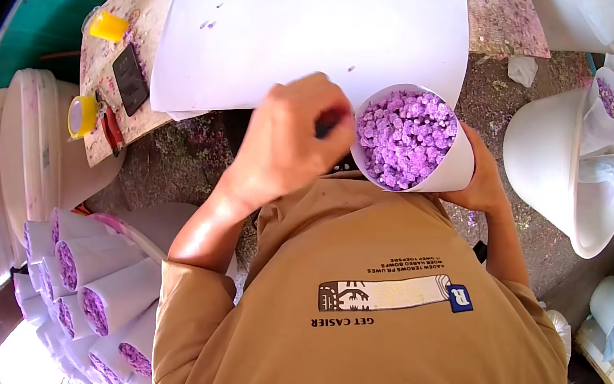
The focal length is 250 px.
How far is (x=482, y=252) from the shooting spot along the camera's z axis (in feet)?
1.15

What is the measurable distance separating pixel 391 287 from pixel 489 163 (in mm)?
238

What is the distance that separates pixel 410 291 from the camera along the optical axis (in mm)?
185

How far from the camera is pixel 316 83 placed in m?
0.20

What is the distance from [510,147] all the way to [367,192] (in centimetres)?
104.9

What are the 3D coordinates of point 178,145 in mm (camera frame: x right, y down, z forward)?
(-592, -216, 1002)

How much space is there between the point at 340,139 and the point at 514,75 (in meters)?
1.33

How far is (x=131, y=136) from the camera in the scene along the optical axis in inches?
16.98

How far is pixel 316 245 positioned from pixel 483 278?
179 millimetres

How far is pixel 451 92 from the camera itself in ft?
1.22

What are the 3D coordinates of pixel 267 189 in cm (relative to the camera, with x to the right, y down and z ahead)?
(-3.3, -0.2, 20.5)

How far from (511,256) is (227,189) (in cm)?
41.9

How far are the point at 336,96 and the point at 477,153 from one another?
22.0 centimetres

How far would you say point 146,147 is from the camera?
111.3cm

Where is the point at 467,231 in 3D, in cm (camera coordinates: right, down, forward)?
(83.0, 20.2, 107.1)

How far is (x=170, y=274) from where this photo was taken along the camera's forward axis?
26.3cm

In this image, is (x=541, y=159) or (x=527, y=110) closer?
(x=541, y=159)

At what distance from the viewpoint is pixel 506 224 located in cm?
28.4

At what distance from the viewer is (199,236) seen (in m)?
0.24
